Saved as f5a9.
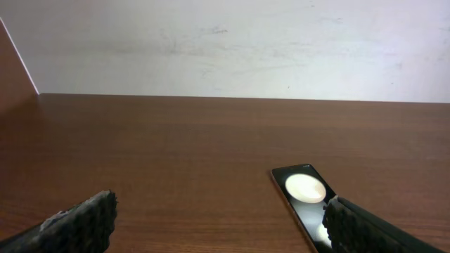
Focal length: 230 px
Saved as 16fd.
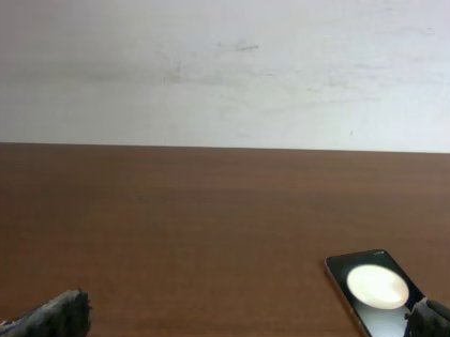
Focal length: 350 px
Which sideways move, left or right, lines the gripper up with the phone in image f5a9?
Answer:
right
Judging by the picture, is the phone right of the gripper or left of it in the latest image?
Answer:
right
